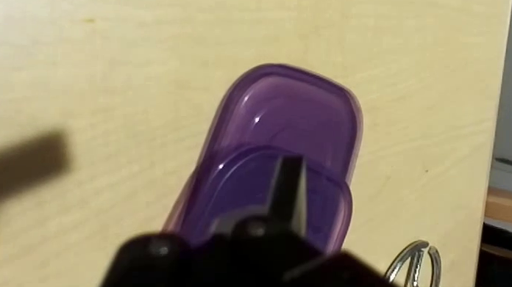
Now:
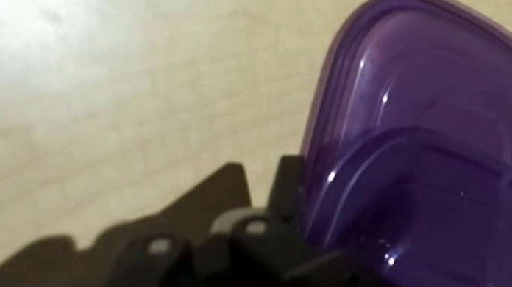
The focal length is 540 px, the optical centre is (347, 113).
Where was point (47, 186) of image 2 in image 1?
[68, 174]
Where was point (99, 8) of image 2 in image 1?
[101, 87]
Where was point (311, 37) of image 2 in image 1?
[211, 93]
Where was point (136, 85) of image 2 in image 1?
[115, 124]
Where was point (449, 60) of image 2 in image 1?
[296, 103]
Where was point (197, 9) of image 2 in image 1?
[150, 83]
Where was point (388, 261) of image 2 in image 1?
hidden
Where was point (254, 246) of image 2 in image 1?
on the gripper
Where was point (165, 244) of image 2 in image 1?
on the gripper
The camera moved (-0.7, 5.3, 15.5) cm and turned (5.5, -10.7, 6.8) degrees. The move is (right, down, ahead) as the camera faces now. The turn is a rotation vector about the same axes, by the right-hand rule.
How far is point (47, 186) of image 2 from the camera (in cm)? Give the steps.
Same point in image 1: (68, 174)
Lens distortion: small
With the camera's turn undone = (68, 174) rotated by (-5.5, 10.7, -6.8) degrees = (193, 246)
Parallax in x = 193 - 47 = 146 px
Pixels from centre = 193 - 347 = -154 px
Depth = (focal length * move right - pixels from centre * move ahead) / parallax = (540 * (-0.7) - (-154) * 15.5) / 146 = (-378 - (-2387)) / 146 = 2009 / 146 = 13.8 cm
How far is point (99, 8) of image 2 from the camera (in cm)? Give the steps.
Same point in image 1: (101, 87)
Lens distortion: small
With the camera's turn undone = (101, 87) rotated by (-5.5, 10.7, -6.8) degrees = (216, 161)
Parallax in y = 161 - 8 = 153 px
Pixels from centre = 161 - 113 = 48 px
Depth = (focal length * move down - pixels from centre * move ahead) / parallax = (540 * 5.3 - 48 * 15.5) / 153 = (2862 - 744) / 153 = 2118 / 153 = 13.8 cm
